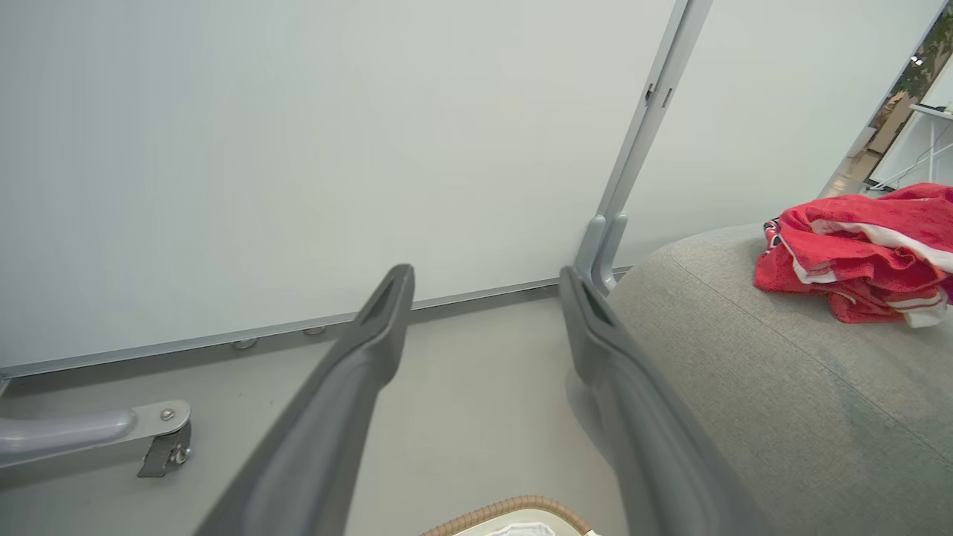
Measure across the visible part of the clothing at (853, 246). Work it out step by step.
Real size ≈ 13.5 cm
Opposite edges: (853, 195), (853, 322)
Size in the image = 322 − 195 = 127 px
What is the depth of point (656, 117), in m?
0.686
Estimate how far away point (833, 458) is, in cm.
31.1
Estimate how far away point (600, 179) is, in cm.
71.0
